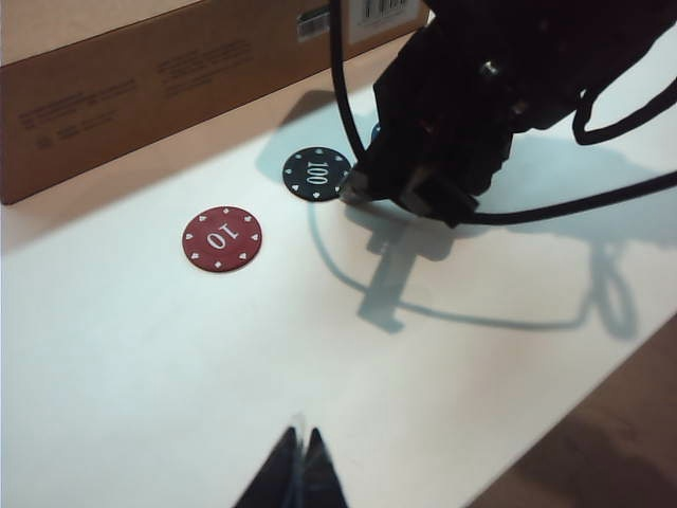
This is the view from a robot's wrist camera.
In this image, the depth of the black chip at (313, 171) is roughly 265mm.
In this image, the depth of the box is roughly 233mm.
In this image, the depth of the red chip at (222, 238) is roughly 237mm.
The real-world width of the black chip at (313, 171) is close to 33mm.
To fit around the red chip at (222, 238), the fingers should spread 39mm.
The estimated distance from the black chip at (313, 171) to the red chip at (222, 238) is 63mm.
